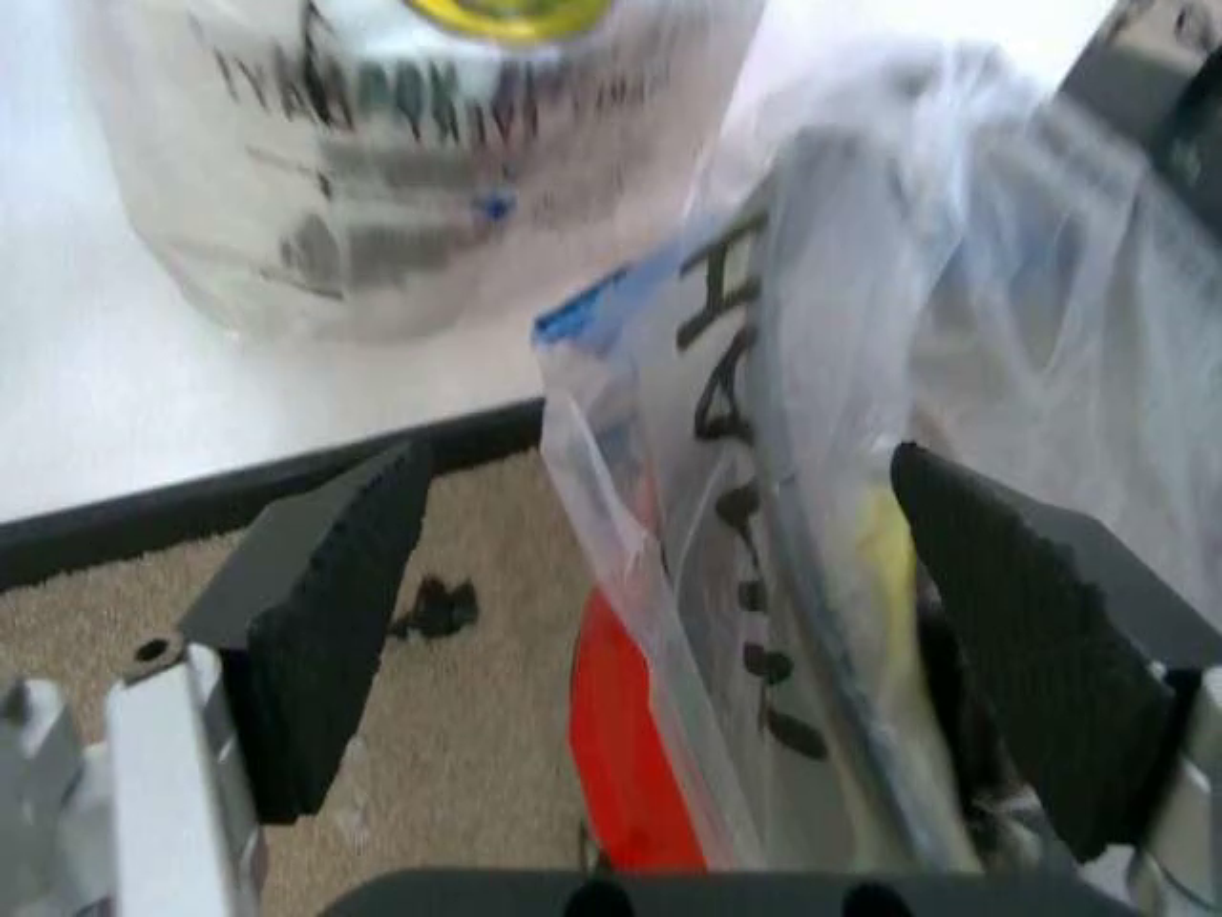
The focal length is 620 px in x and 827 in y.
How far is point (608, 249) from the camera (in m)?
0.419
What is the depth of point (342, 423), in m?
0.452
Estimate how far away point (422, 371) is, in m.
0.449
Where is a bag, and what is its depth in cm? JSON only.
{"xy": [340, 167], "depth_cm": 26.8}
